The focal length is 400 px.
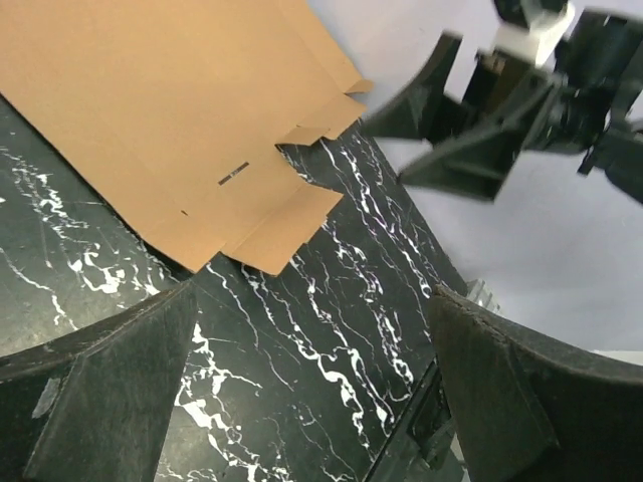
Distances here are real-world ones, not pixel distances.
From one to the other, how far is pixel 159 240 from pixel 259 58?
35.3 cm

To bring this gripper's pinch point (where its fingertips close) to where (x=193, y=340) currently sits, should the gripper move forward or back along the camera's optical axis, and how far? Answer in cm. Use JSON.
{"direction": "forward", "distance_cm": 21.2}

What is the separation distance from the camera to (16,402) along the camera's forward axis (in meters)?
0.06

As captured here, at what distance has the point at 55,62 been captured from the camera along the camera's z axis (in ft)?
1.23

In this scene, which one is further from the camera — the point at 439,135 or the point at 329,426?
the point at 329,426

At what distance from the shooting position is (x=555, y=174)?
0.63 metres

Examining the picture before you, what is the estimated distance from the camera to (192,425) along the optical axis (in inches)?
13.10

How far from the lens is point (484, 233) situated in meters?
0.73

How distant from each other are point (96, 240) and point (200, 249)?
8.9 centimetres

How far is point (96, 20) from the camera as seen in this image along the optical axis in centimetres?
42.2

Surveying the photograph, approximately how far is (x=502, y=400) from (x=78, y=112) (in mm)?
418

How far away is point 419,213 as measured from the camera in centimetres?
72.2

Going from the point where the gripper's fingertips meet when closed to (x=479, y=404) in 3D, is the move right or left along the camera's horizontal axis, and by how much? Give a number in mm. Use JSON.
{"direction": "right", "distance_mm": 44}

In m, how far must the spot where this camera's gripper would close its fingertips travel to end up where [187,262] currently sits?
0.24

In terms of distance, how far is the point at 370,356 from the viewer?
503 millimetres

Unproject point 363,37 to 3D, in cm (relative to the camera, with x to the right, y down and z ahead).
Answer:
(8.8, -36.9, 70.1)

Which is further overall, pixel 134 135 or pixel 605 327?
pixel 605 327

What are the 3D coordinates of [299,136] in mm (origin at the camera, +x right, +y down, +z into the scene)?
(-19, -146, 534)

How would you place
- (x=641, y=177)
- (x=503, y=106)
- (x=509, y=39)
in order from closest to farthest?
1. (x=503, y=106)
2. (x=509, y=39)
3. (x=641, y=177)

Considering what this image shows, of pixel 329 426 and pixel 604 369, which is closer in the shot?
pixel 604 369

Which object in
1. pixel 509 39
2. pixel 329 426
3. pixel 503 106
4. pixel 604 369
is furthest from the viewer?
pixel 329 426

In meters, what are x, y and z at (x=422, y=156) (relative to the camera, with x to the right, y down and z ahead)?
(0.084, -0.068, 0.304)

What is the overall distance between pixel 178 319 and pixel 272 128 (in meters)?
0.45

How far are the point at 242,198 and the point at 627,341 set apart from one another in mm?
695

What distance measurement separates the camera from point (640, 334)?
655mm

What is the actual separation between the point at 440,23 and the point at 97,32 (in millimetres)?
501

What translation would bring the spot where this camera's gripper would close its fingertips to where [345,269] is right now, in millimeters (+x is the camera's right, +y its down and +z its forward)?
(43, 16, 383)
